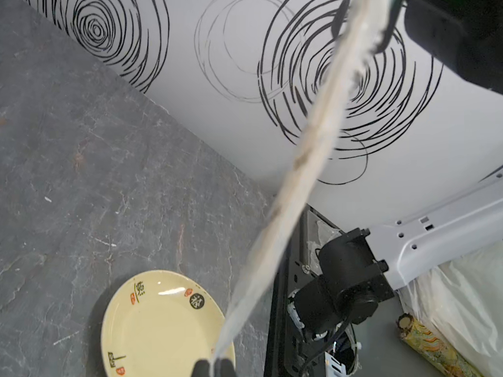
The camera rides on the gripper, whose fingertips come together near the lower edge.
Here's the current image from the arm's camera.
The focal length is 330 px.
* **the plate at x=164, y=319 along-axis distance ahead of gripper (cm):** 19.6
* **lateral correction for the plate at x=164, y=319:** left
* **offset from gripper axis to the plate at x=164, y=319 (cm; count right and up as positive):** [-5.2, -19.6]
